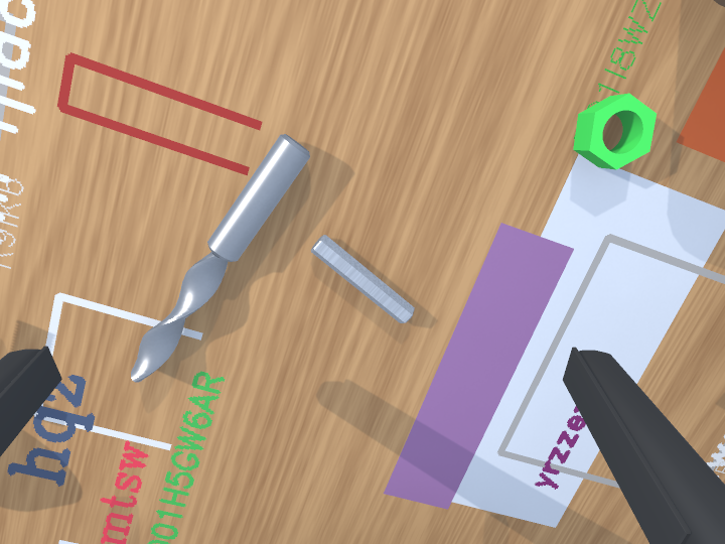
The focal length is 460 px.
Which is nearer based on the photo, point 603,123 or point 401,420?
point 603,123

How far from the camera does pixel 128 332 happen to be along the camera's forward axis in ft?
0.431

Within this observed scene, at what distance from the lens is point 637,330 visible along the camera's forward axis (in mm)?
142

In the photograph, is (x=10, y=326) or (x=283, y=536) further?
(x=283, y=536)

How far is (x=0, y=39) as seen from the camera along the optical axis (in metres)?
0.108

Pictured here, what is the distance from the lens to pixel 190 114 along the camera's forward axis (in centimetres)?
11.6

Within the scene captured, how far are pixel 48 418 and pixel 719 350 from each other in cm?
20.9

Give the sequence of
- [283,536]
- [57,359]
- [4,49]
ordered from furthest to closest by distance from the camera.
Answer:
[283,536], [57,359], [4,49]

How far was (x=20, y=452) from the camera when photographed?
140mm

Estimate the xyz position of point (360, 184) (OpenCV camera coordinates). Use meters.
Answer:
(0.000, -0.024, 0.124)

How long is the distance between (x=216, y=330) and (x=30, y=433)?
0.218ft

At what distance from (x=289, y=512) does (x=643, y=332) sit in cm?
12.8

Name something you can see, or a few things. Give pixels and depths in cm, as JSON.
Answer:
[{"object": "nut", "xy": [631, 131], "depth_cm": 12.0}]

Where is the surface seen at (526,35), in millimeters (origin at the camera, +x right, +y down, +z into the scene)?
(41, -60, 116)

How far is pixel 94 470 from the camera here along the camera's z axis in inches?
5.65

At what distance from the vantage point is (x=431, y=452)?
0.491ft

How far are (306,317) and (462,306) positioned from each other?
0.151 ft

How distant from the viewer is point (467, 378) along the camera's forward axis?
0.143 m
